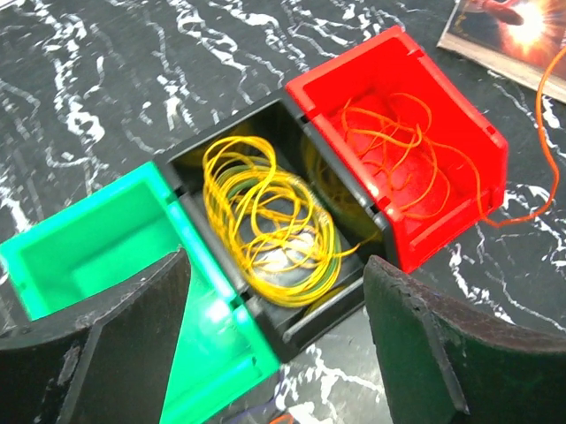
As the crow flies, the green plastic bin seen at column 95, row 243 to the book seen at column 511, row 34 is 18.6 in.
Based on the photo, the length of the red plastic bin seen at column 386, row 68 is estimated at 7.1 in.
